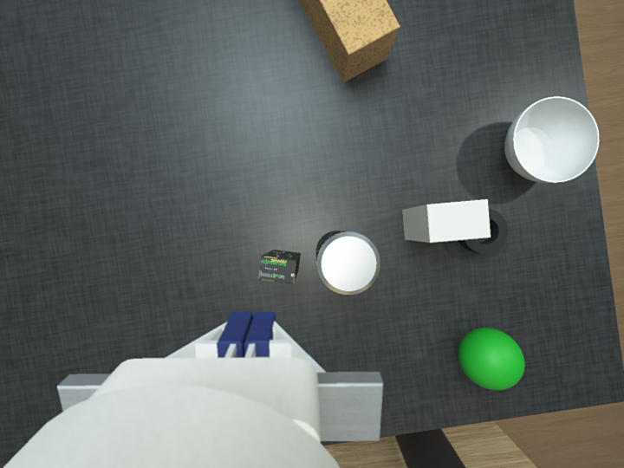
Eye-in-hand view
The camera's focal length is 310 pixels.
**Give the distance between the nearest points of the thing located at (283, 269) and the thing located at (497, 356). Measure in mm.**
approximately 209mm

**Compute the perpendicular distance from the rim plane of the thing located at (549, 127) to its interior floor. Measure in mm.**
approximately 41mm

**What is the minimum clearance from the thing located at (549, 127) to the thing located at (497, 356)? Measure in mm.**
approximately 174mm

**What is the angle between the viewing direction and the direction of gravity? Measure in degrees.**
approximately 1°

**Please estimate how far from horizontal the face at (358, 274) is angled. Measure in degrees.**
approximately 0°

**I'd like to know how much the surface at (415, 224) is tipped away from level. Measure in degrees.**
approximately 90°

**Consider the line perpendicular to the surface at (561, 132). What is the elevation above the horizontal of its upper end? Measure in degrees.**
approximately 38°

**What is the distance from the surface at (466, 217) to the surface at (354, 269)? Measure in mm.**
approximately 133mm

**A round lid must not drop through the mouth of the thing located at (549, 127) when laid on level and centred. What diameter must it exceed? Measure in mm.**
approximately 90mm

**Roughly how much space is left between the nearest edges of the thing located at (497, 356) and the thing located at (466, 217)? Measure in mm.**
approximately 110mm

